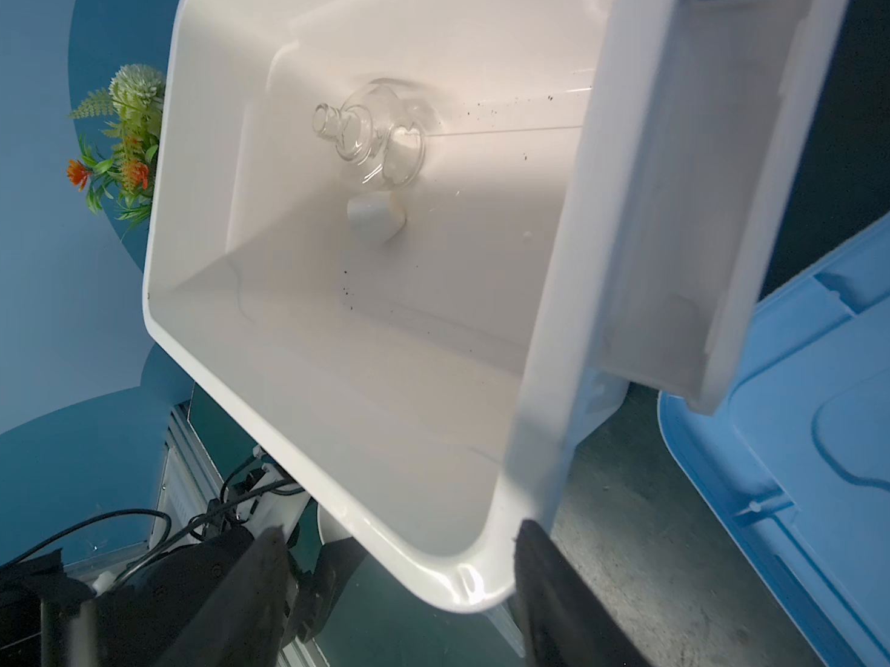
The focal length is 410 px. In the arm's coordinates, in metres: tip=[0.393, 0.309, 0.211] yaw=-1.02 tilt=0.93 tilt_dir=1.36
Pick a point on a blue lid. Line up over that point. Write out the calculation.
Blue lid: at (827, 461)
Where the gripper would land: (624, 436)
Error right in the image ~ 0.081 m
Error up in the image ~ -0.002 m
Image right, in the arm's axes = (cos(yaw), sin(yaw)) = (cos(-1.02), sin(-1.02)) = (0.523, -0.852)
Image up, in the arm's axes = (-sin(yaw), cos(yaw)) = (0.852, 0.523)
Move = error right * image right + error up * image up = 0.081 * (0.523, -0.852) + (-0.002) * (0.852, 0.523) = (0.041, -0.070) m
Goal = tip + move = (0.393, 0.309) + (0.041, -0.070) = (0.434, 0.239) m
Length of the move = sqrt(0.041**2 + (-0.070)**2) = 0.081 m
Lined up before the move (within 0.02 m)? 0.081 >= 0.02, so no
